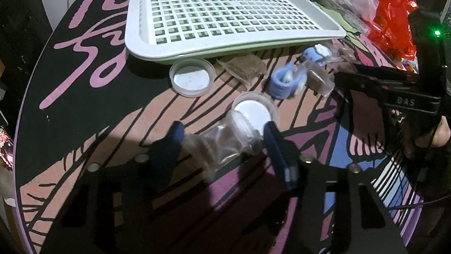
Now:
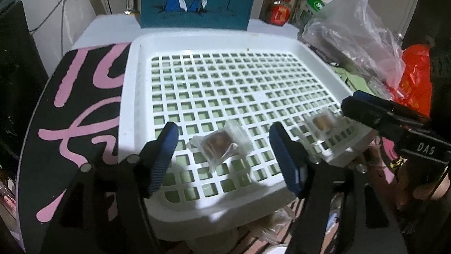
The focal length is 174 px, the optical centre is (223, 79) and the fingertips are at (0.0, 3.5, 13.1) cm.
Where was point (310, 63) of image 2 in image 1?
out of view
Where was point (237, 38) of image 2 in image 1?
out of view
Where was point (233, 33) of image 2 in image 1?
out of view
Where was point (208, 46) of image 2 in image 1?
out of view
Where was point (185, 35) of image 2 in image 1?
out of view
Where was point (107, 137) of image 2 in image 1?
[115, 32]
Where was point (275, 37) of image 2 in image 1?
out of view
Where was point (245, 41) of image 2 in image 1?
out of view
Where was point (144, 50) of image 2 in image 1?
out of view
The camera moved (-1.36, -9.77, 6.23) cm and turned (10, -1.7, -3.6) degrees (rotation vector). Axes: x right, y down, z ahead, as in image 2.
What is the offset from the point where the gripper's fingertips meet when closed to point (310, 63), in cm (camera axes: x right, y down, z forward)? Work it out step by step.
Same point in image 1: out of view, so can't triangulate
Estimated depth ≈ 31.0 cm
Right of the camera ≈ 16.8 cm
Down from the camera ≈ -3.0 cm
From the fingertips = (right, down, depth) - fingertips = (16.8, -3.0, 31.0) - (0.0, 3.5, 13.1) = (16.8, -6.5, 17.9) cm
Would closing now pinch that exact spot? no
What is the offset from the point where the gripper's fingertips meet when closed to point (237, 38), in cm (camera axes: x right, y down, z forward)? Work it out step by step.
Same point in image 1: out of view, so can't triangulate
Estimated depth ≈ 30.0 cm
Right of the camera = (x - centre x) * depth / focal length = (237 - 223) * 30.0 / 174 = 2.4 cm
Down from the camera = (y - centre y) * depth / focal length = (38 - 79) * 30.0 / 174 = -7.1 cm
From the fingertips = (right, down, depth) - fingertips = (2.4, -7.1, 30.0) - (0.0, 3.5, 13.1) = (2.4, -10.6, 16.9) cm
Would closing now pinch that exact spot? no
